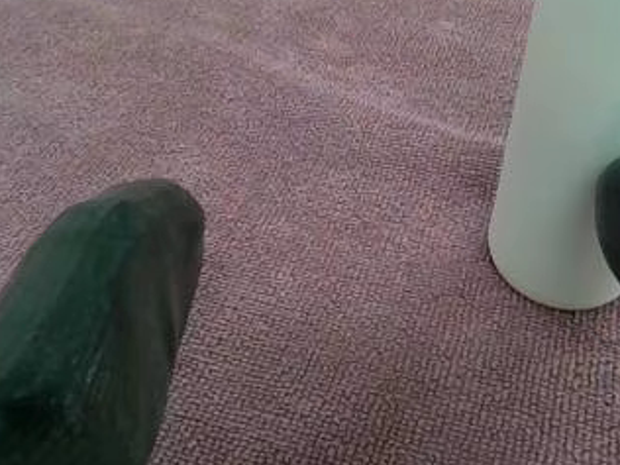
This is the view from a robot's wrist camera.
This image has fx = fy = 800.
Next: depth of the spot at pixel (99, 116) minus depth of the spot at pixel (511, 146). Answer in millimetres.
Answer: 68 mm farther.
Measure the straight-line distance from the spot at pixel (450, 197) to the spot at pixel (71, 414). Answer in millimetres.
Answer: I get 112 mm.
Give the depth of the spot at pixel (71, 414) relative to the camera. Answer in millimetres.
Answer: I'd estimate 65 mm.
